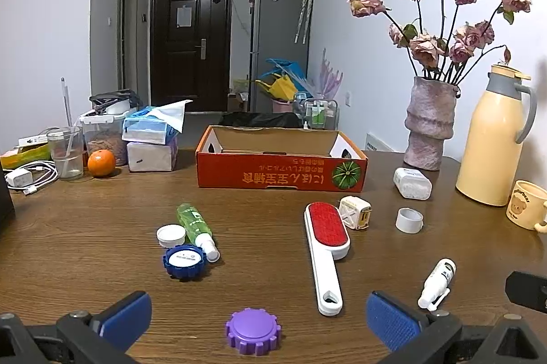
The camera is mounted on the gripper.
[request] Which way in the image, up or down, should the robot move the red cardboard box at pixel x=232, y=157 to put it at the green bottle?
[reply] Down.
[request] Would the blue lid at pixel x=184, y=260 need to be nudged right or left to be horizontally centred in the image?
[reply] Right.
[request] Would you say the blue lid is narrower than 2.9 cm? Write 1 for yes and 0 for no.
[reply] 0
